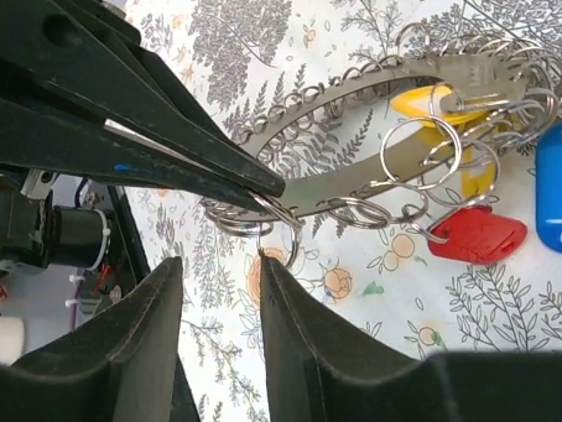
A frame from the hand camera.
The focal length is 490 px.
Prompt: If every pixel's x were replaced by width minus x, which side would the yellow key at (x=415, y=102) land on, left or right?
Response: left

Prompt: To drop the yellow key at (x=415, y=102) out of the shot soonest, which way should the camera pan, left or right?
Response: left

